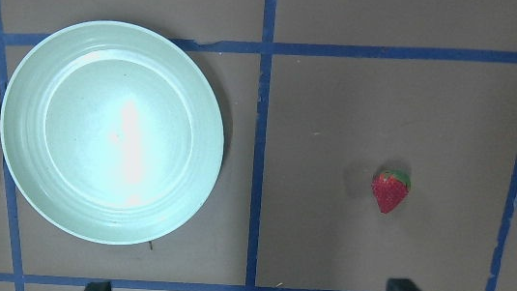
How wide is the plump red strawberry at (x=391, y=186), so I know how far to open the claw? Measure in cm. 3.1 centimeters
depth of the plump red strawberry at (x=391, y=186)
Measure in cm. 39.7 centimeters
